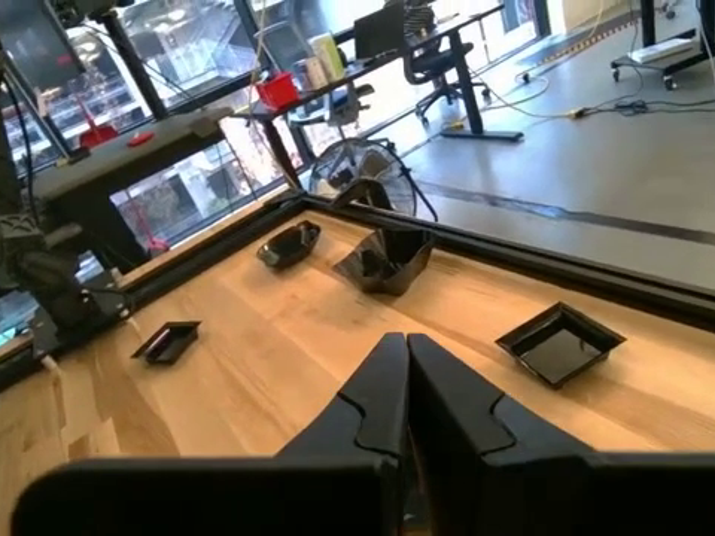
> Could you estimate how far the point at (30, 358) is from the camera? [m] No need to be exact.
0.63 m.
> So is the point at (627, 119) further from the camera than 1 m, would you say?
Yes.
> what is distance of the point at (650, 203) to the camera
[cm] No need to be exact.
203 cm.
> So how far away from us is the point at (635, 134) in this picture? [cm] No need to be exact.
263 cm.
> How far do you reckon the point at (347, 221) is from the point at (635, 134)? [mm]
2574 mm.
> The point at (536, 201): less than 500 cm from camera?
Yes.
